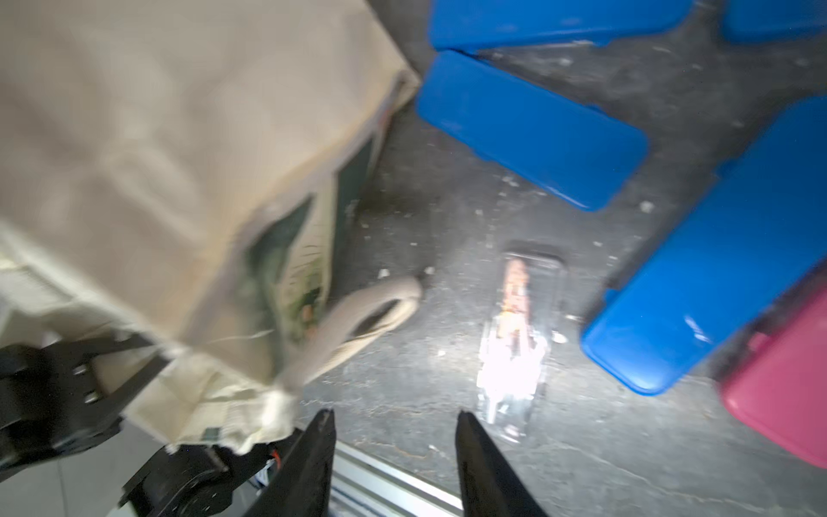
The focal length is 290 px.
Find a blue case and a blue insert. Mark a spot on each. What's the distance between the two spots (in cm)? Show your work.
Blue case: pixel (575, 151), depth ≈ 18.5 cm
Blue insert: pixel (469, 24), depth ≈ 21.3 cm
Difference in the image plane ≈ 11.5 cm
Depth difference = 21.3 - 18.5 = 2.8 cm
Distance = √(difference in the image plane² + depth difference²) = √(11.5² + 2.8²) = 11.8 cm
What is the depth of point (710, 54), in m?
0.161
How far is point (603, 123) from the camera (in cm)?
17.6
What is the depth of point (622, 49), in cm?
18.1
